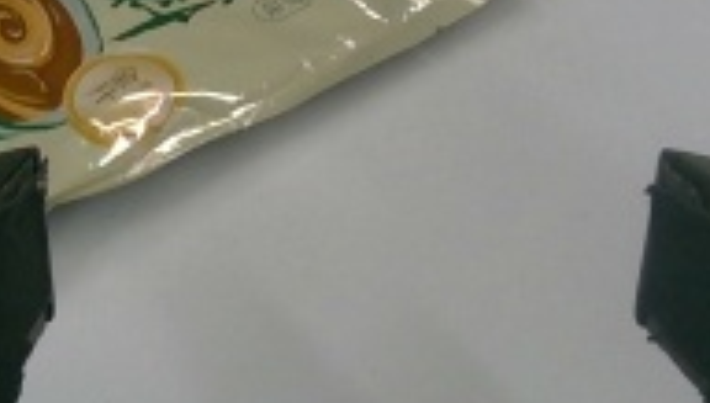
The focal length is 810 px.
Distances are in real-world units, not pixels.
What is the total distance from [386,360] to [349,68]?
0.248 ft

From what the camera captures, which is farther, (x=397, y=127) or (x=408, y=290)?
(x=397, y=127)

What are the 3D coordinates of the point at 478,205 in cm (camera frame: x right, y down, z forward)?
(3.0, 0.1, 20.3)

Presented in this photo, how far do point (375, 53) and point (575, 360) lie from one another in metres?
0.090

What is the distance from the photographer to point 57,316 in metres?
0.183

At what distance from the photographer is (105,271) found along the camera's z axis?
0.620ft

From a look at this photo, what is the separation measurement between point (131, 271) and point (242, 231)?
2.8 centimetres

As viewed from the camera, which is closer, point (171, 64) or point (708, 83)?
point (171, 64)

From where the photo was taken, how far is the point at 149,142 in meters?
0.191

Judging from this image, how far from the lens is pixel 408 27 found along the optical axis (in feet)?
0.714

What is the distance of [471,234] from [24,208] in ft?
0.435

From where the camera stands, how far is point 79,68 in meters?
0.198

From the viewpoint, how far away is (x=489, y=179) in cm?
20.7

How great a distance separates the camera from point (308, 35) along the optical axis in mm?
213

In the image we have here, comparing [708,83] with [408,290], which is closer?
[408,290]

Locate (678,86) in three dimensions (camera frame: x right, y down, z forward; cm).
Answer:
(8.6, -3.1, 22.3)

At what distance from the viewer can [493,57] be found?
0.225 m

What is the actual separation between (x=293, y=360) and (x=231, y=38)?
0.279ft

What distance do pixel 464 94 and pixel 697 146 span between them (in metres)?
0.060

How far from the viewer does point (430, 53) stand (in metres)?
0.224

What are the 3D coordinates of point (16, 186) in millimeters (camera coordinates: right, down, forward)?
(-37, -2, 84)
